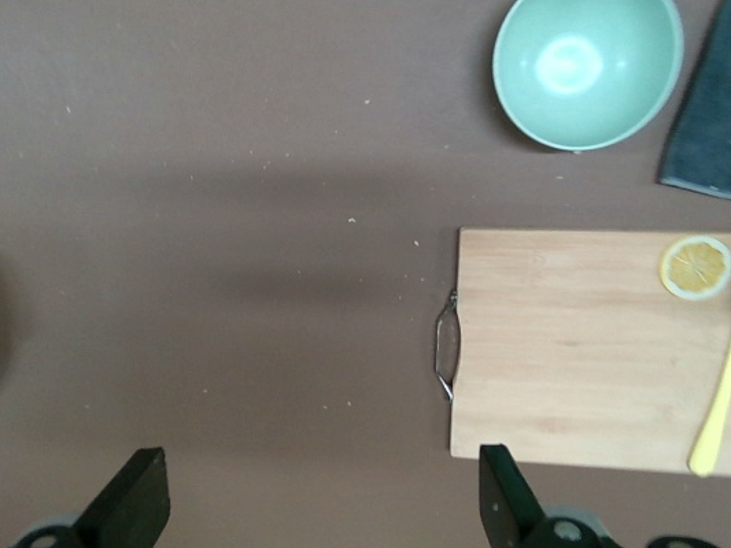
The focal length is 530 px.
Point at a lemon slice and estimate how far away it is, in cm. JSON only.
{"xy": [696, 269], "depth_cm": 46.2}
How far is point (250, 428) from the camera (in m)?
0.57
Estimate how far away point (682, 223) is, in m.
0.46
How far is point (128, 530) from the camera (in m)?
0.12
